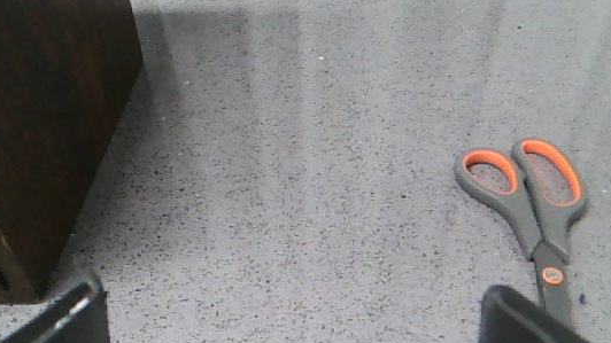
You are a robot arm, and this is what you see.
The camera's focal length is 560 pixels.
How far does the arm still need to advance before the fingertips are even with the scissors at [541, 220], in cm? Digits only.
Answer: 20.4
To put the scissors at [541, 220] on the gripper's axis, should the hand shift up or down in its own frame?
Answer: down
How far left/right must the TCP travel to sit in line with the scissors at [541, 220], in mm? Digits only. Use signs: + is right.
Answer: 145
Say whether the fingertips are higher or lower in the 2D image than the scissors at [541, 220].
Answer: lower
